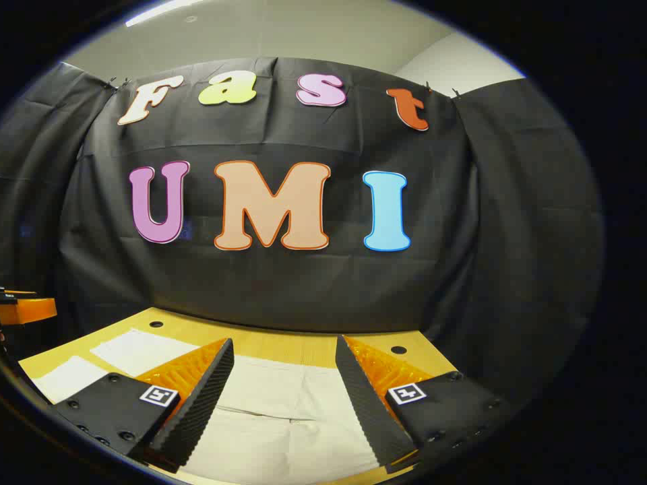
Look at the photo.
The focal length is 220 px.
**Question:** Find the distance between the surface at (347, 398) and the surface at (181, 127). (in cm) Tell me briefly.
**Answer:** My estimate is 102.3 cm.

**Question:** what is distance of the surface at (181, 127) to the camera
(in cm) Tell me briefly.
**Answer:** The camera is 52.9 cm from the surface at (181, 127).

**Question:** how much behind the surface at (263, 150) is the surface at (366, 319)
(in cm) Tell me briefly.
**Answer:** Looks like 10.9 cm.

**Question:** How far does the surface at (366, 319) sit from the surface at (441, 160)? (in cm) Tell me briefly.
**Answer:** They're about 70.6 cm apart.

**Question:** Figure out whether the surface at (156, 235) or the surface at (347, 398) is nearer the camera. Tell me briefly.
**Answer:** Closer: the surface at (347, 398)

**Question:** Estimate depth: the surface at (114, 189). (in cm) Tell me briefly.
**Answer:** Estimated at 48.9 cm.

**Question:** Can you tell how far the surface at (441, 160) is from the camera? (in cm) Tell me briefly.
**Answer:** Roughly 66.8 cm.

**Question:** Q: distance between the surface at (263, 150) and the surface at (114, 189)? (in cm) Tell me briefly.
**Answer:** approx 60.0 cm

